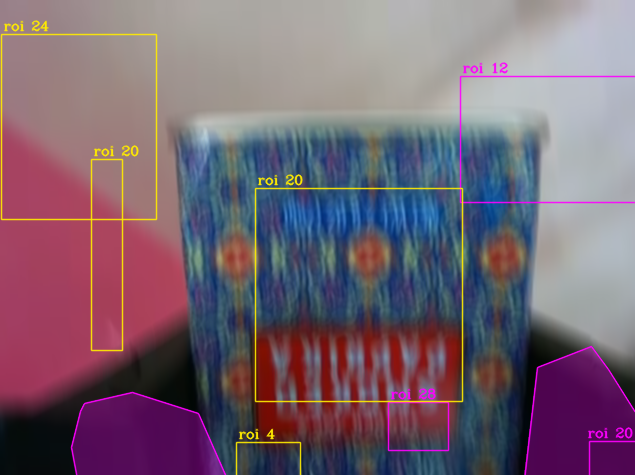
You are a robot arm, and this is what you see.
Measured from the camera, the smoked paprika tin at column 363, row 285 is 7 cm away.
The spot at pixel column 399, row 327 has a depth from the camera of 7 cm.
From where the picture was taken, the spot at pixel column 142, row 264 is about 19 cm away.
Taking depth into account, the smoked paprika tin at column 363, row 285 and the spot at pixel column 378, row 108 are 12 cm apart.
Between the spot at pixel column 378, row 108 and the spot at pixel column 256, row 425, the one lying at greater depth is the spot at pixel column 378, row 108.
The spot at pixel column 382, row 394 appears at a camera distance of 7 cm.
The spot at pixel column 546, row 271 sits 25 cm from the camera.
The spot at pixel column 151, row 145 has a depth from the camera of 16 cm.
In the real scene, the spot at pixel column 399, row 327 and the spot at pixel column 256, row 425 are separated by 3 cm, point to point.
